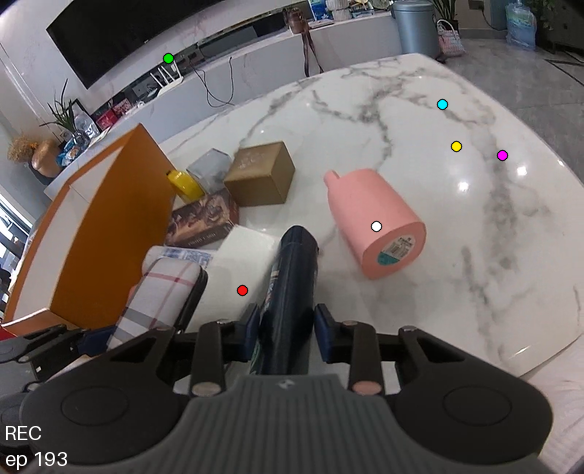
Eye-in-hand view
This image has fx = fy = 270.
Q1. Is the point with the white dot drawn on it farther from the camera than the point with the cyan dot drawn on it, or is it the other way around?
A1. point with the cyan dot drawn on it

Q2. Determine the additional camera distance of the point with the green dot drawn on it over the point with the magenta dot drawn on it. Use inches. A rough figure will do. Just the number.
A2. 47

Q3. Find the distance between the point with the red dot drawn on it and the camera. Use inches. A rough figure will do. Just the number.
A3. 8

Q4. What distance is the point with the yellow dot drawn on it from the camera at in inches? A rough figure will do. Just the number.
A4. 10

